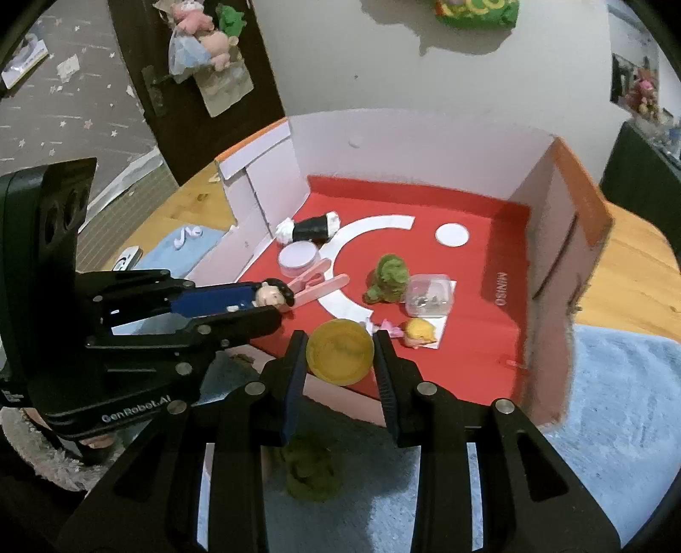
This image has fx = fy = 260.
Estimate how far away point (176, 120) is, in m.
0.871
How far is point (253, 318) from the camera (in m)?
0.137
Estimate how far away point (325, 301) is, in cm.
21.4
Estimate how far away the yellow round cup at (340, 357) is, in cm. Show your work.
Real size ≈ 3.1 cm
Opposite edges: (340, 318), (340, 386)
Apparent size = 386 - 318 = 68 px
Distance = focal length × real size / apparent size = 260 × 3.1 / 68 = 11.9 cm
